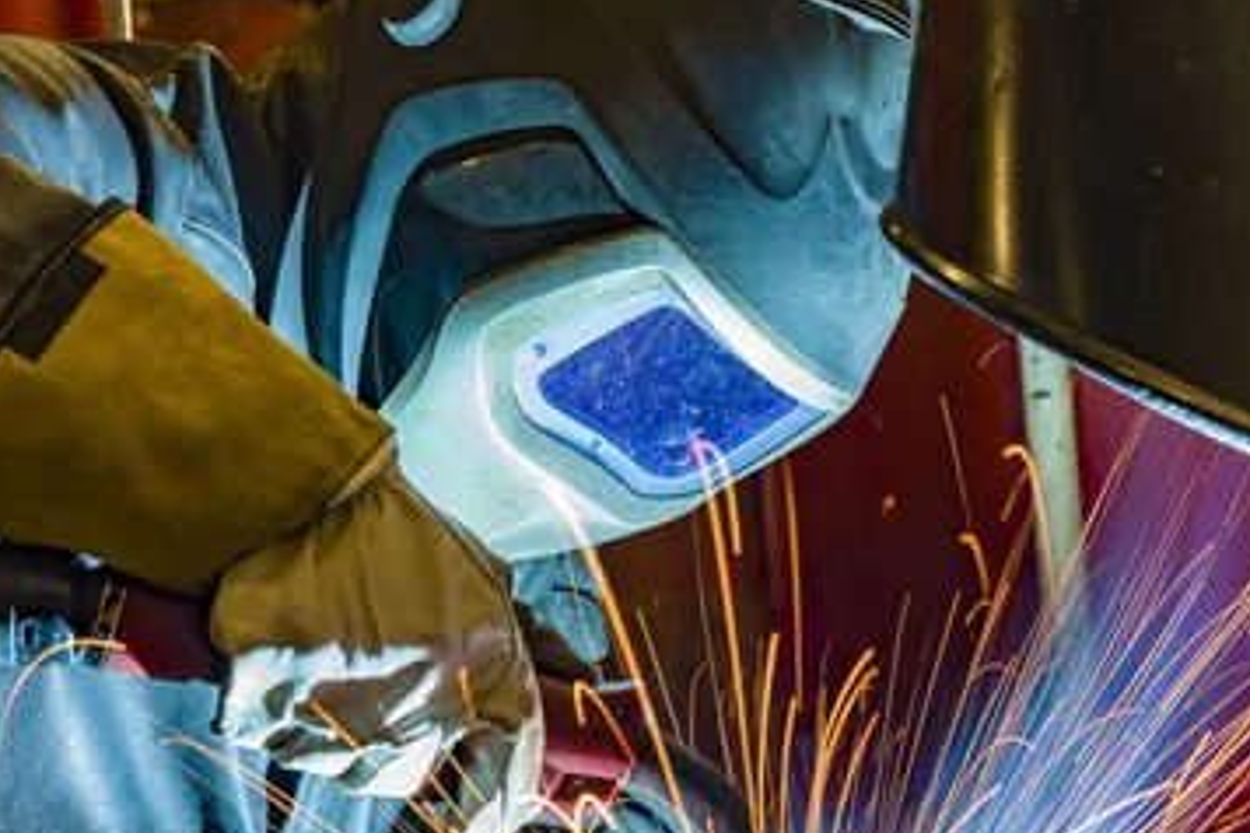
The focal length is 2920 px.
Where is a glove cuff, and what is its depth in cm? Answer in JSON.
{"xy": [148, 421], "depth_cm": 88.3}
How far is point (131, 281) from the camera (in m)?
0.890
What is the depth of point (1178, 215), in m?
0.696
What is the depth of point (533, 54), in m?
1.107
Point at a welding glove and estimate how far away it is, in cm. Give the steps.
Location: (386, 659)
Edge pixels: (281, 537), (523, 820)
Size in the image = sqrt((523 - 281)^2 + (820 - 537)^2) = 372 px
Real size: about 11.6 cm
Distance from the camera = focal length * real size / size in the image = 2920 * 11.6 / 372 = 91.1 cm
